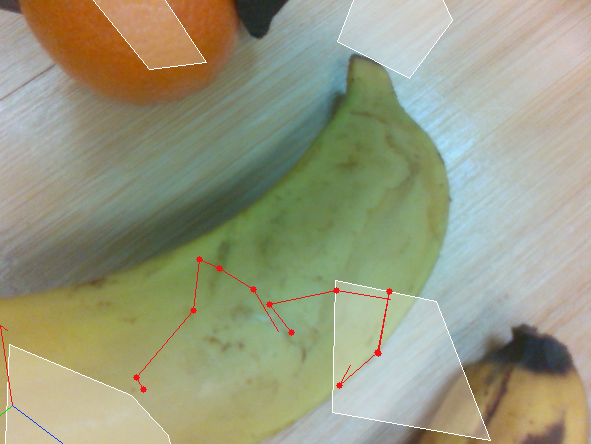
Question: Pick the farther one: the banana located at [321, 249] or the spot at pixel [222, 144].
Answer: the spot at pixel [222, 144]

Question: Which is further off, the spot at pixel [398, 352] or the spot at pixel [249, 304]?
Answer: the spot at pixel [398, 352]

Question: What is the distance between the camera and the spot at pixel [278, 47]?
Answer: 15.1cm

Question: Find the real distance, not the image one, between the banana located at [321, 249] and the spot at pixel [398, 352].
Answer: 4.7cm

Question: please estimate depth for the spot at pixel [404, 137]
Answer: 12.2cm

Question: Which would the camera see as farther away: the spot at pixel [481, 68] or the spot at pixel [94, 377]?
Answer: the spot at pixel [481, 68]

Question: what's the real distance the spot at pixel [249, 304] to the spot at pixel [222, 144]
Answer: 5.8cm

